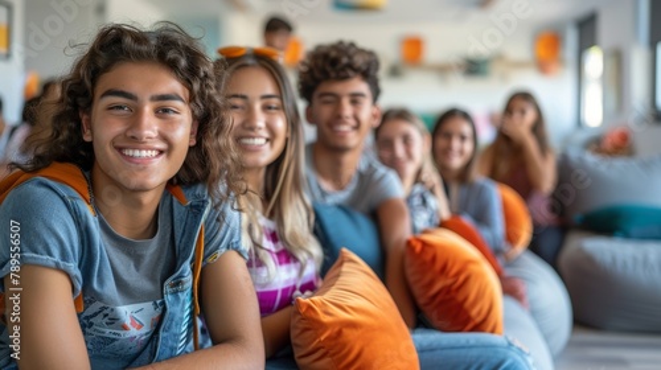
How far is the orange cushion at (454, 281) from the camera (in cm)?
195.2
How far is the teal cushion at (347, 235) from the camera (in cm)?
201.6
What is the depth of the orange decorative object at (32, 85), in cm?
693.4
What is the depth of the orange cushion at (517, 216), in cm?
342.4
